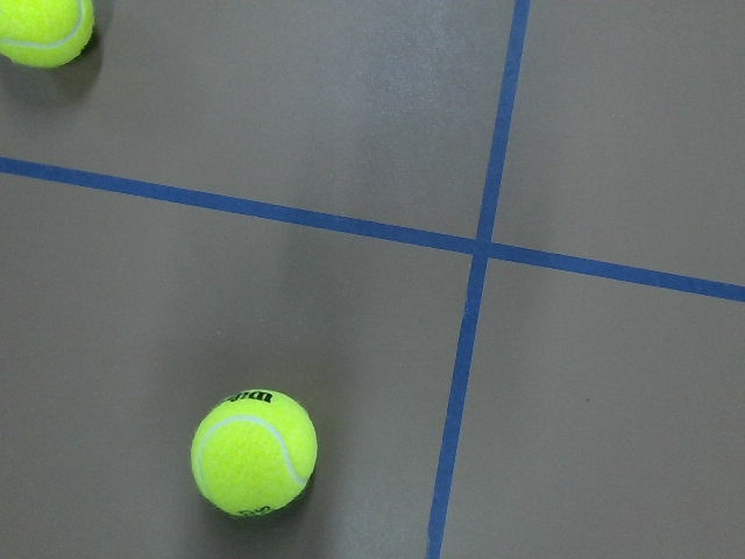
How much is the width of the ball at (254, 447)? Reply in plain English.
I'd put it at 67 millimeters.
